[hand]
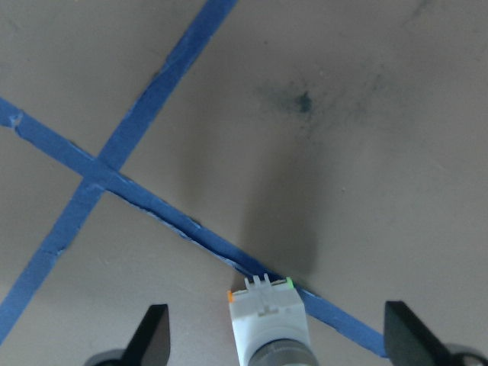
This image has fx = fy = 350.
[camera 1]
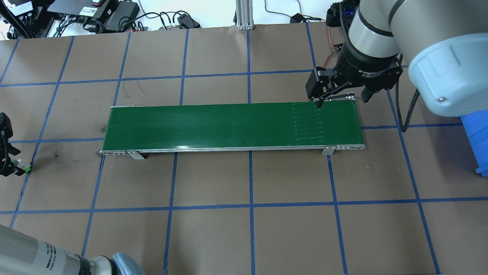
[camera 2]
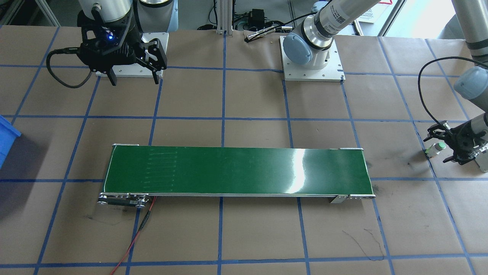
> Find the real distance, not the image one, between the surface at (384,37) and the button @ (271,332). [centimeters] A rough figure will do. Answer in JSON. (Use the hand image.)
{"result_cm": 14}
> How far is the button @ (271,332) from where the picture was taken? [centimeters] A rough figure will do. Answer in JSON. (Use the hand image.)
{"result_cm": 14}
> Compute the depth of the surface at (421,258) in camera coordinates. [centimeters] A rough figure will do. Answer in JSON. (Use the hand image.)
{"result_cm": 19}
